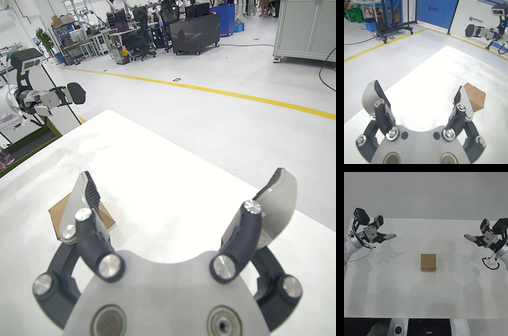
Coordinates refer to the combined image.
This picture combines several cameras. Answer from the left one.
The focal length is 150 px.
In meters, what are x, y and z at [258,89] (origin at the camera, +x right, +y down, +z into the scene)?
(1.054, -0.924, 1.633)

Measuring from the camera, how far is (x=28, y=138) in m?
1.022

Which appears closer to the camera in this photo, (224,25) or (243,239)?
(243,239)

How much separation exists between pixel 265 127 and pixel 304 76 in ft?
3.968

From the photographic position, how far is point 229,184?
0.341 metres

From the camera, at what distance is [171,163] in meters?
0.424

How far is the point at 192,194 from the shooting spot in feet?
1.152

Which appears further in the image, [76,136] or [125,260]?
[76,136]

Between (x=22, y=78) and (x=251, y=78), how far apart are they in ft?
7.433

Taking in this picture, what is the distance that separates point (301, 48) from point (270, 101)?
1155 millimetres

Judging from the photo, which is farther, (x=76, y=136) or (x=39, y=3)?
(x=39, y=3)

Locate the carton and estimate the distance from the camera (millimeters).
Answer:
(56, 219), 314 millimeters

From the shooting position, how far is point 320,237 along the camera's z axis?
0.762 feet

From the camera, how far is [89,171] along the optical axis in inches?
18.97

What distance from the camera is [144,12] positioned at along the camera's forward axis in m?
2.569

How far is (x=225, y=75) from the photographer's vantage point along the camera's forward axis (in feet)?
6.569

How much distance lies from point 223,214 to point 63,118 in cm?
155.1

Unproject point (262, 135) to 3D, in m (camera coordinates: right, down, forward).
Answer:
(0.800, -0.281, 1.208)
